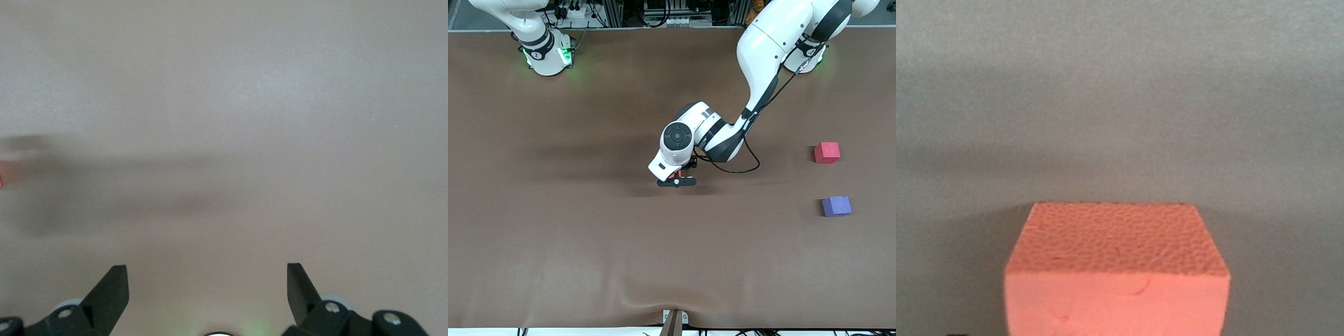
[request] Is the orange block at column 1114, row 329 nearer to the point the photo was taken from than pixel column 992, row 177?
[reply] yes
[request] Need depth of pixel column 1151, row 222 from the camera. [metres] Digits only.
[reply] 0.155
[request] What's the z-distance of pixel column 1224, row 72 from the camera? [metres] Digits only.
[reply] 0.163
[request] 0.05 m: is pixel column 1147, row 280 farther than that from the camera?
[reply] yes
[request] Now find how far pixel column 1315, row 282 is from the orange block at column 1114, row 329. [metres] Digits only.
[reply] 0.098
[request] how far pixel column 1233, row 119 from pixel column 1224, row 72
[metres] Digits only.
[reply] 0.017
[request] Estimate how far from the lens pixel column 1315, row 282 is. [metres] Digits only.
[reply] 0.182
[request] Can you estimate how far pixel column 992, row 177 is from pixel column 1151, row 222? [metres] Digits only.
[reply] 0.060
